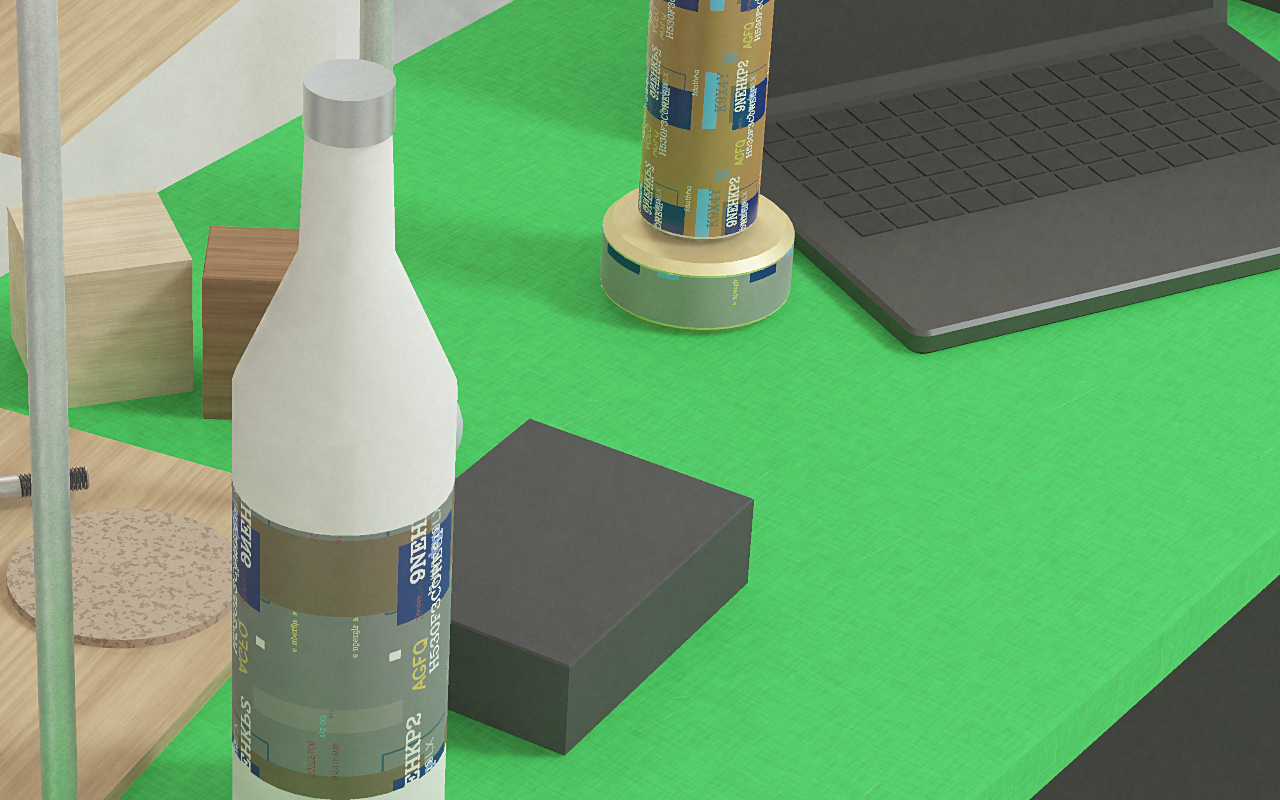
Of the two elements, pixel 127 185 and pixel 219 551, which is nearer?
pixel 219 551

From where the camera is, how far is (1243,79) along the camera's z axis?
1.988 meters

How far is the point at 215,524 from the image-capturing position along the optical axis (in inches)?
63.63

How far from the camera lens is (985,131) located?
6.322ft

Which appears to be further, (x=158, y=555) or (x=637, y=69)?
(x=637, y=69)

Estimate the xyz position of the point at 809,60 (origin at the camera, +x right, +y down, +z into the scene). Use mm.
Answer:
(81, -161, 1932)

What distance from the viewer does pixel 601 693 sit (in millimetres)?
1519

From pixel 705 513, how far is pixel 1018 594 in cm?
13.5

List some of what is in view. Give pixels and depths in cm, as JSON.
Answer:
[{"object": "laptop", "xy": [1020, 156], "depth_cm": 190.9}, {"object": "box", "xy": [579, 579], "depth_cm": 153.6}]

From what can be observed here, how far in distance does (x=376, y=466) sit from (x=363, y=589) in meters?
0.049

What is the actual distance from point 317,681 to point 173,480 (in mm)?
274

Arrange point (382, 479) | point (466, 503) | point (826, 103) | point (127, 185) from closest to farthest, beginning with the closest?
point (382, 479) < point (466, 503) < point (826, 103) < point (127, 185)

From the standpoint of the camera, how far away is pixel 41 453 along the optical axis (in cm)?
134.4

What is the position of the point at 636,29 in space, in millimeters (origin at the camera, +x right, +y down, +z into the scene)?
(-2, -185, 2030)

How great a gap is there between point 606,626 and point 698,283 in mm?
287

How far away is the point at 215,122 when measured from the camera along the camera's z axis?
8.047 ft

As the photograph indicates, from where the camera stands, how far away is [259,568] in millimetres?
1375

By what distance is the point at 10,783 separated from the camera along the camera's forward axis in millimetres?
1465
